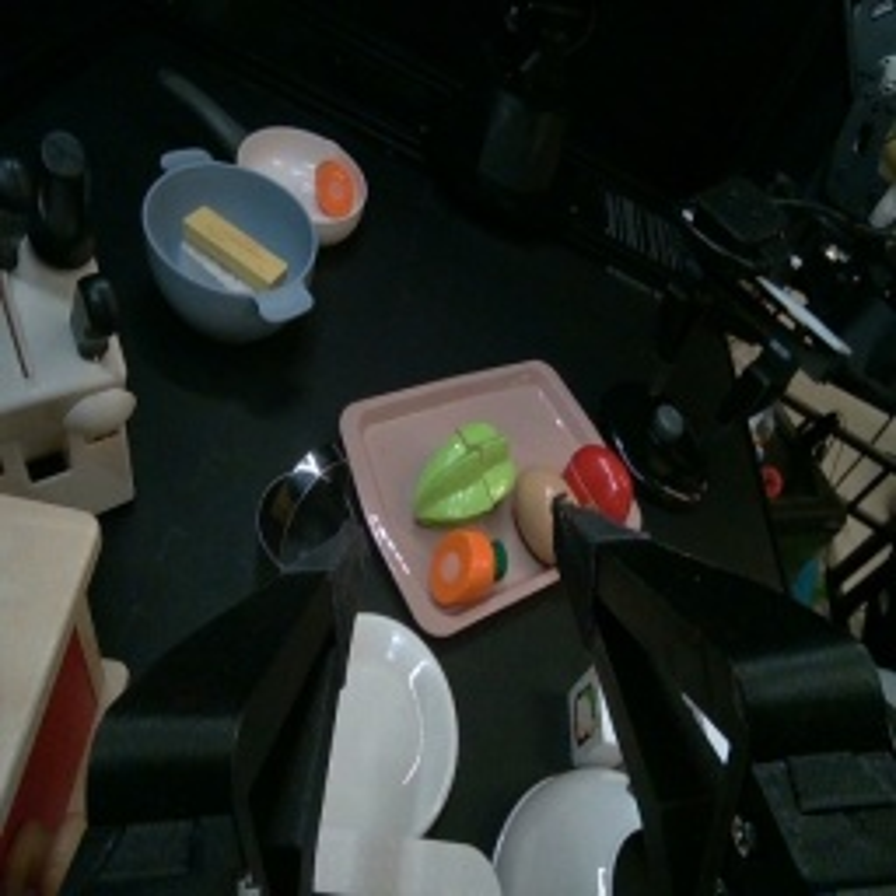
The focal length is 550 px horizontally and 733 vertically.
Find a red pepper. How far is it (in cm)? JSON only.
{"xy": [603, 481], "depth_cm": 44.9}
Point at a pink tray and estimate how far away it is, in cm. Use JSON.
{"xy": [379, 442], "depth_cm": 45.5}
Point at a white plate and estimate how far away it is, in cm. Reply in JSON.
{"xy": [393, 715], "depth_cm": 33.5}
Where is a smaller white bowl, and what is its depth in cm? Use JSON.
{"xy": [309, 183], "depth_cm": 59.6}
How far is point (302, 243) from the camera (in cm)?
48.3
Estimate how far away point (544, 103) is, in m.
0.631
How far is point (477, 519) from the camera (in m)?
0.433
